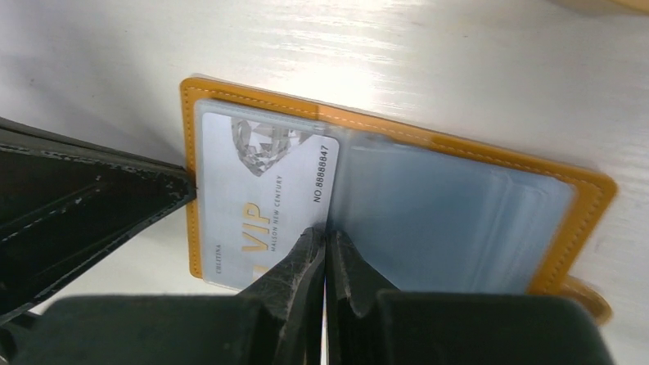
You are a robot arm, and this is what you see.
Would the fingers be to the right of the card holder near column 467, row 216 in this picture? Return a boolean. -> False
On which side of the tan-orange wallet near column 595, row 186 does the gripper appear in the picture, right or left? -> Left.
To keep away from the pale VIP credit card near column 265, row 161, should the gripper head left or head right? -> Right.
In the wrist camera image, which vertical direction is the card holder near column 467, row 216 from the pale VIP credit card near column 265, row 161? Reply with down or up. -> Down.
